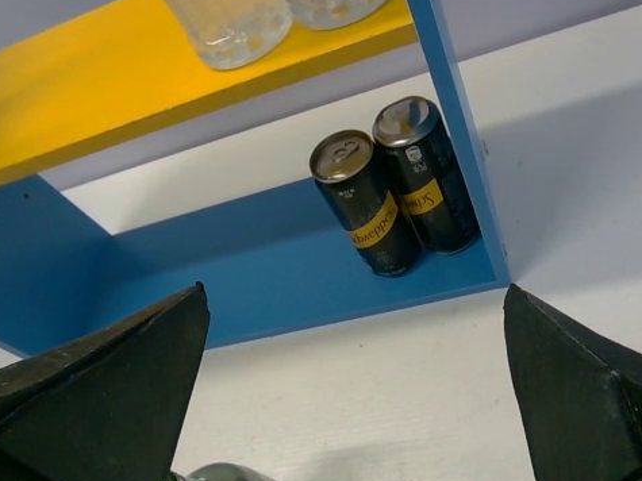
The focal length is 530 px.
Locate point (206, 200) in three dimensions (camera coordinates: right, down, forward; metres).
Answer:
(-0.150, -0.053, 0.723)

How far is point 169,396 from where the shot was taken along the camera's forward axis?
0.128 metres

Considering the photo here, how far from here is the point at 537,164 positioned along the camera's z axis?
0.527 meters

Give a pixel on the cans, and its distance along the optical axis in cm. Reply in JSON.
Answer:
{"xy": [395, 192], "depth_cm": 44.2}

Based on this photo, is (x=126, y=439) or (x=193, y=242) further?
(x=193, y=242)

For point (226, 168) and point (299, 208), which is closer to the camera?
point (299, 208)

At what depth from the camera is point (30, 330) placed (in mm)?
594

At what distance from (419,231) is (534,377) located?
0.366 m

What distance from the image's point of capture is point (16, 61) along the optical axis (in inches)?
19.12

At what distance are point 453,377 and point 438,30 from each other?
281mm

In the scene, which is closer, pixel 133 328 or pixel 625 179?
pixel 133 328

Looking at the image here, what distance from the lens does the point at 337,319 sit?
51.5 centimetres

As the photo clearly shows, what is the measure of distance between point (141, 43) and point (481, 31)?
43.2 centimetres

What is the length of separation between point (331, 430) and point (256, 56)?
309 millimetres

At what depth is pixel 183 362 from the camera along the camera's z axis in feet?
0.445

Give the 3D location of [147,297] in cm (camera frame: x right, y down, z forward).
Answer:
(-20.0, 6.7, 64.2)

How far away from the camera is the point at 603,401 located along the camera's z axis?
7.9cm

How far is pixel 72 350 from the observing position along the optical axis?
0.103 meters
